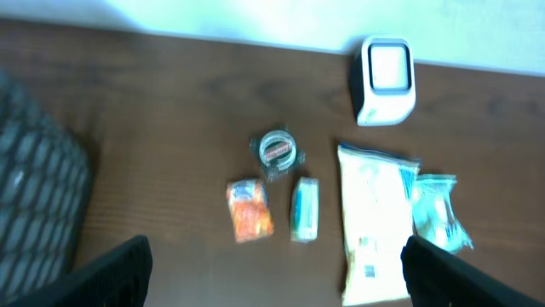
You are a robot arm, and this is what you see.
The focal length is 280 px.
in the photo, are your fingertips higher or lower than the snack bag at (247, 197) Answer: lower
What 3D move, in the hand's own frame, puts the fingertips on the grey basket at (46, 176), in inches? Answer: left by 9.0 in, down by 2.7 in, forward by 6.5 in
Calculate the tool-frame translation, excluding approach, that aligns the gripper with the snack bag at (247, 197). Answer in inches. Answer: left by 1.5 in, down by 6.1 in
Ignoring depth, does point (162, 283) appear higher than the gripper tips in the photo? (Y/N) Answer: N
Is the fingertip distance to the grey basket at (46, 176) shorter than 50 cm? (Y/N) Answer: Y
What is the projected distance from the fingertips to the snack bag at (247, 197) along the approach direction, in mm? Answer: 252 mm
